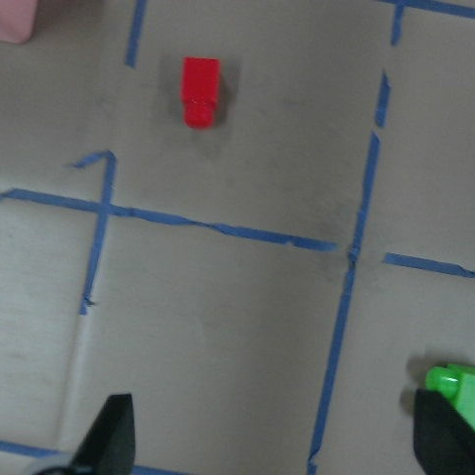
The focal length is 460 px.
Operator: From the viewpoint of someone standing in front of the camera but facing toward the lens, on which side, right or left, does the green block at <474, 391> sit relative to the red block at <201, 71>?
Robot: left
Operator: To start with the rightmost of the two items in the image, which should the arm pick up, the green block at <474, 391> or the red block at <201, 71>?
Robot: the green block
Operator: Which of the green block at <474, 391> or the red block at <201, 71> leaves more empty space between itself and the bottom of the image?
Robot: the red block
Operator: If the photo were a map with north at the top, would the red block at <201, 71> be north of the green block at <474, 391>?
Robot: yes
